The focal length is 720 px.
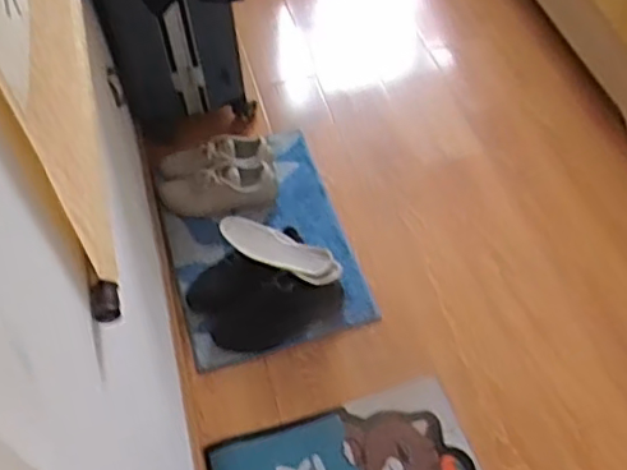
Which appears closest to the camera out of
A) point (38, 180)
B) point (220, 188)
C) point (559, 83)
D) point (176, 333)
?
point (38, 180)

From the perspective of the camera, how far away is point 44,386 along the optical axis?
546mm

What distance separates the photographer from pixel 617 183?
1821 millimetres

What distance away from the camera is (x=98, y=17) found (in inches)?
59.89

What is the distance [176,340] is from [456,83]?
117.6cm

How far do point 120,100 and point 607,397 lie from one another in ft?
3.85

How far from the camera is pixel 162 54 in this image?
1627 mm

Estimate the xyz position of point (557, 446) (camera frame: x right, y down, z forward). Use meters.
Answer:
(0.468, 0.407, 1.403)

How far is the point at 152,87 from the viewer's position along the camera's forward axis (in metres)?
1.66

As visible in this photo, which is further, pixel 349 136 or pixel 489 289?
pixel 349 136

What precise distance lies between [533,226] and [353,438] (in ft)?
2.11

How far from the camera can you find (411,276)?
1643 millimetres

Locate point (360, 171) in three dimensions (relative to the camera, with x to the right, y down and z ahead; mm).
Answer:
(118, -158, 1824)

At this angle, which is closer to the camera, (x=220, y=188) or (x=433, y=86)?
(x=220, y=188)

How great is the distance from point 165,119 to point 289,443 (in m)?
0.80

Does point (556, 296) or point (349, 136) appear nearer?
point (556, 296)

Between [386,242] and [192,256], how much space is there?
1.510 feet

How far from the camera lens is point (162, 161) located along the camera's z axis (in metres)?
1.73

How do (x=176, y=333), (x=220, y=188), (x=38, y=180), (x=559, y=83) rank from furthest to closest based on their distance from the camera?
(x=559, y=83), (x=220, y=188), (x=176, y=333), (x=38, y=180)

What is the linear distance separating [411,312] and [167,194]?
642 mm

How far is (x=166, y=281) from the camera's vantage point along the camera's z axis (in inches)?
59.86

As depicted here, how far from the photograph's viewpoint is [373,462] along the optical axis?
54.44 inches

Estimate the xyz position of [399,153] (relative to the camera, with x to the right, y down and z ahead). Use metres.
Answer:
(0.219, -0.208, 1.871)
